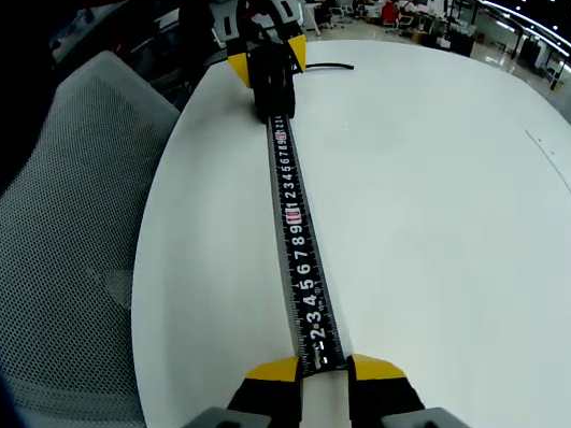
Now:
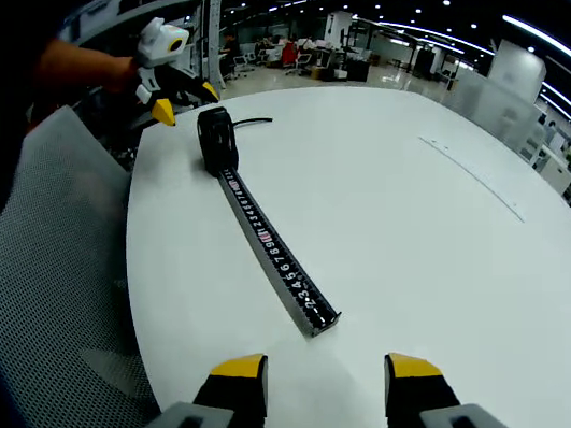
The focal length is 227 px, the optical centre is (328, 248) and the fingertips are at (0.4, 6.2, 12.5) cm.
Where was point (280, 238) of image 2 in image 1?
[310, 220]
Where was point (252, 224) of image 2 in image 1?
[282, 193]
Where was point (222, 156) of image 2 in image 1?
[274, 99]
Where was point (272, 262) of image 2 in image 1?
[286, 244]
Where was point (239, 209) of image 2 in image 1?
[274, 169]
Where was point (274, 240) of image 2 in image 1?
[303, 222]
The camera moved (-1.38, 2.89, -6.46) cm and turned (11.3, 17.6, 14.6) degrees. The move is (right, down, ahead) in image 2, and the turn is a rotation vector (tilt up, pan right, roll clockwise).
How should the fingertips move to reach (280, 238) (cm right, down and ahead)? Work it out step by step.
Same point in image 1: (310, 220)
Lens distortion: small
Corrected for the turn = (310, 220) rotated by (-11.3, -17.6, -14.6) degrees = (235, 280)
Parallax in x = 235 - 280 = -45 px
Pixels from centre = 235 - 328 = -93 px
Depth = (focal length * move right - pixels from centre * move ahead) / parallax = (227 * (-1.38) - (-93) * (-6.46)) / (-45) = (-313.26 - 600.78) / (-45) = -914.04 / (-45) = 20.3 cm
Right of the camera: about -4.4 cm
Down from the camera: about -1.0 cm
Offset = (right, down, depth) - fingertips = (-4.4, -1.0, 20.3) - (0.4, 6.2, 12.5) = (-4.8, -7.2, 7.8) cm
Between the fingers? no
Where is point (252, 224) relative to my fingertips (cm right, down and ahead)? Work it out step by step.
Same point in image 1: (282, 193)
Lens distortion: small
Corrected for the turn = (282, 193) rotated by (-11.3, -17.6, -14.6) degrees = (196, 259)
Parallax in x = 196 - 252 = -56 px
Pixels from centre = 196 - 328 = -132 px
Depth = (focal length * move right - pixels from centre * move ahead) / parallax = (227 * (-1.38) - (-132) * (-6.46)) / (-56) = (-313.26 - 852.72) / (-56) = -1165.98 / (-56) = 20.8 cm
Right of the camera: about -7.3 cm
Down from the camera: about -2.4 cm
Offset = (right, down, depth) - fingertips = (-7.3, -2.4, 20.8) - (0.4, 6.2, 12.5) = (-7.7, -8.6, 8.3) cm
Between the fingers? no
